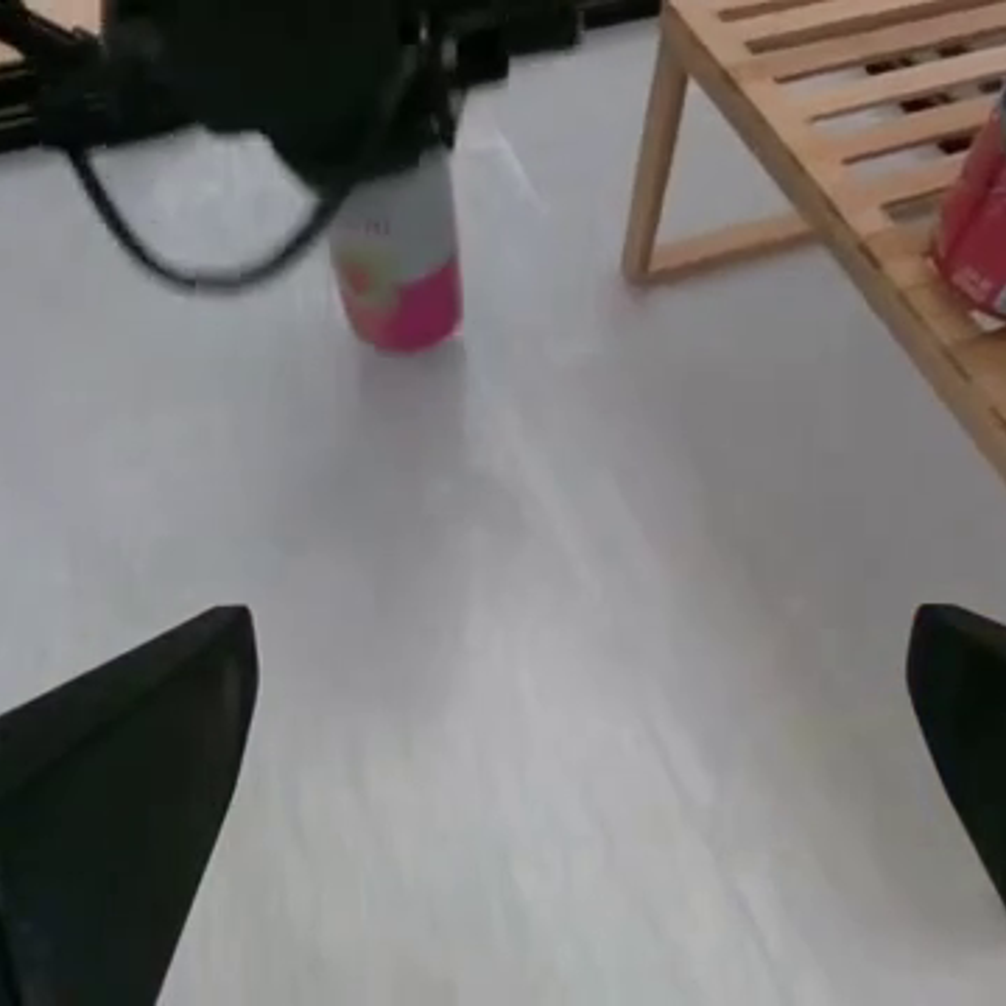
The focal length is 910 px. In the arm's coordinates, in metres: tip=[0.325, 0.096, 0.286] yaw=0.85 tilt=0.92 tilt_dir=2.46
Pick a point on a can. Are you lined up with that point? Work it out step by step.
Can: pixel (398, 266)
Where the gripper would land, going straight down: (568, 944)
Error right in the picture ≈ -0.076 m
Error up in the picture ≈ 0.294 m
Picture right, in the arm's axes = (cos(yaw), sin(yaw)) = (cos(0.85), sin(0.85)) = (0.660, 0.751)
Picture up, in the arm's axes = (-sin(yaw), cos(yaw)) = (-0.751, 0.660)
Move = error right × picture right + error up × picture up = -0.076 × (0.660, 0.751) + 0.294 × (-0.751, 0.660) = (-0.271, 0.137) m
New position = tip + move = (0.325, 0.096) + (-0.271, 0.137) = (0.054, 0.233) m
Length of the move = √((-0.271)² + 0.137²) = 0.304 m
Lined up (within 0.02 m)? 0.304 ≥ 0.02, so no
